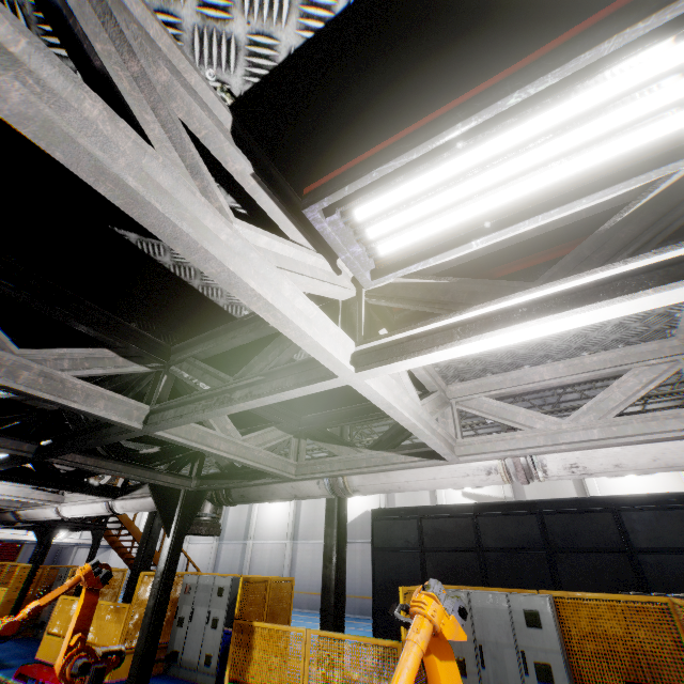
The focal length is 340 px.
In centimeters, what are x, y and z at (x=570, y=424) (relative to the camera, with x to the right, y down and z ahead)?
(197, 71, 295)

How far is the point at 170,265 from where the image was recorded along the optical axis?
92.7 inches

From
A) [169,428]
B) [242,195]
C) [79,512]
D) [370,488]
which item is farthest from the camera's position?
[79,512]

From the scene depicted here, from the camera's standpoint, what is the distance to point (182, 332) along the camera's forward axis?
304 centimetres

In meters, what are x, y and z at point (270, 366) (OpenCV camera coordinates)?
(-0.49, 0.16, 2.33)

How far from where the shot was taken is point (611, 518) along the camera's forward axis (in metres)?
9.93

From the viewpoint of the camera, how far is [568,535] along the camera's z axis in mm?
10258

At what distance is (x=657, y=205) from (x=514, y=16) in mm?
984

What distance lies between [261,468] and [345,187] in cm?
326

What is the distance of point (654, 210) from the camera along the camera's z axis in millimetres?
1489

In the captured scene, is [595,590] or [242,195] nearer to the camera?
[242,195]

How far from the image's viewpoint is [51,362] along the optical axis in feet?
7.94

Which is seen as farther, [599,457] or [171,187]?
[599,457]

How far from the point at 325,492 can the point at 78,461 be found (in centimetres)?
296

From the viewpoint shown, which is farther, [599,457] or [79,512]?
[79,512]

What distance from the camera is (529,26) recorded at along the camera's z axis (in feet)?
4.18

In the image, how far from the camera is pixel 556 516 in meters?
10.6

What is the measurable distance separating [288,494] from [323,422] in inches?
40.6

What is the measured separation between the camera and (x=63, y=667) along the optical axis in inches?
208

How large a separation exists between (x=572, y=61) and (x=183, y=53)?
1.40 meters

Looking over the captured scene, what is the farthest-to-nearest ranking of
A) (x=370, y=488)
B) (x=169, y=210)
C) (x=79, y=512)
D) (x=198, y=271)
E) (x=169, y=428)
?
1. (x=79, y=512)
2. (x=370, y=488)
3. (x=169, y=428)
4. (x=198, y=271)
5. (x=169, y=210)

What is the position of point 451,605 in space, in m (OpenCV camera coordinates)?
(0.93, 2.24, 2.91)

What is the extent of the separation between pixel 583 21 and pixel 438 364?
254 centimetres
